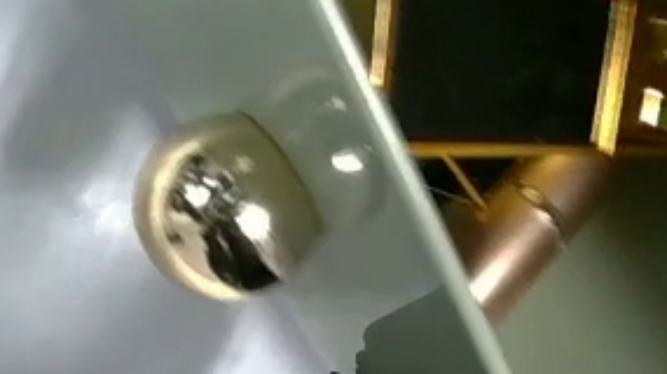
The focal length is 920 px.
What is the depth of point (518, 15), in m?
0.123
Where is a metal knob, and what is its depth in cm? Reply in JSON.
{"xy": [225, 211], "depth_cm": 11.8}
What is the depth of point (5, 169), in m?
0.155
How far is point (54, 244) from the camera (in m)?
0.161
